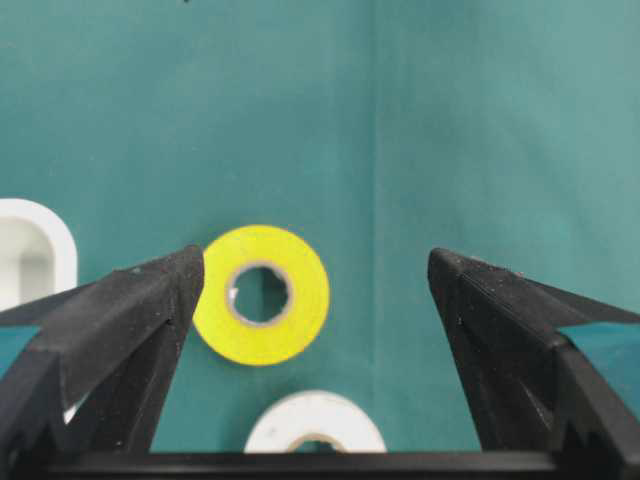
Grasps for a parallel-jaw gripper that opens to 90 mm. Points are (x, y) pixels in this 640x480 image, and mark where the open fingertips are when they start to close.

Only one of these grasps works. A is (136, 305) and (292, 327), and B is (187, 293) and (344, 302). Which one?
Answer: B

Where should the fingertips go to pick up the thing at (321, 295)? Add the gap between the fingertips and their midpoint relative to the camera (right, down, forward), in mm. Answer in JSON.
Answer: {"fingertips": [[189, 335], [334, 262]], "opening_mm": 90, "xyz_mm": [-27, 35, 355]}

